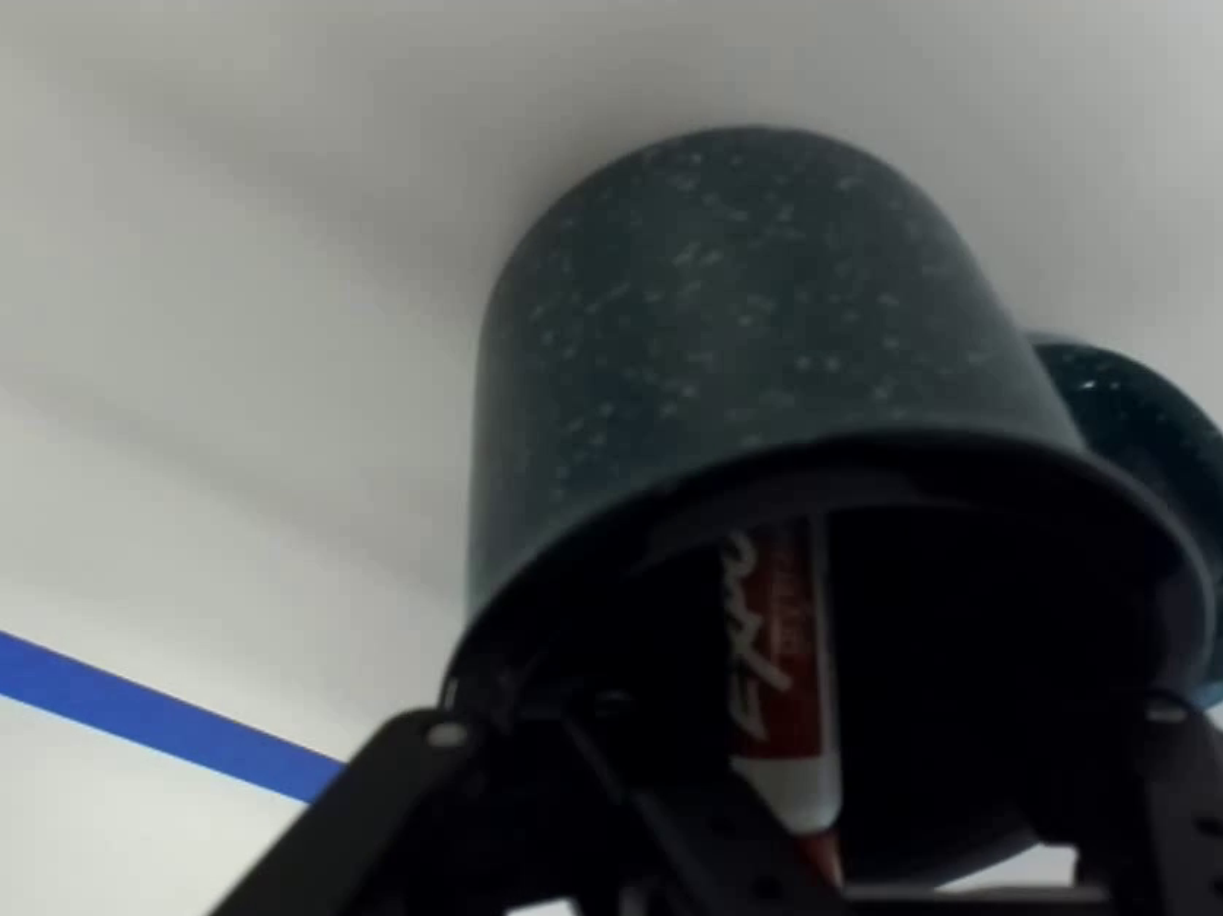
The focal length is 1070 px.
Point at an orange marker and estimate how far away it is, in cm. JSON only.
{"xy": [787, 660], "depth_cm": 14.0}
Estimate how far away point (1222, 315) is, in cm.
20.8
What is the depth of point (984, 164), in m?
0.183
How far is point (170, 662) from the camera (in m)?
0.260
